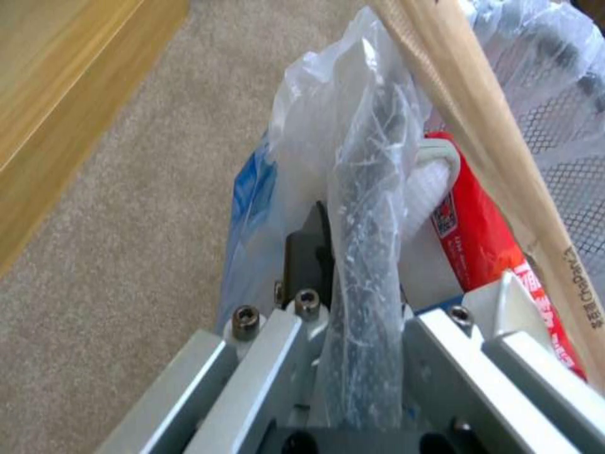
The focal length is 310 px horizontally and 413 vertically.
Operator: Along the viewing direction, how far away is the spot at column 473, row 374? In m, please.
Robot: around 0.070 metres
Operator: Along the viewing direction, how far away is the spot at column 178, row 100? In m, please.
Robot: around 0.542 metres
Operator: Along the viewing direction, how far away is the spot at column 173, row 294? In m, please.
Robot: around 0.420 metres
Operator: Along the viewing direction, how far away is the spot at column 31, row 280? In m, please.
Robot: around 0.389 metres
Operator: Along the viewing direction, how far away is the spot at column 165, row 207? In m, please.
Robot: around 0.463 metres
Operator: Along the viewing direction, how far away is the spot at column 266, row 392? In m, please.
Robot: around 0.071 metres
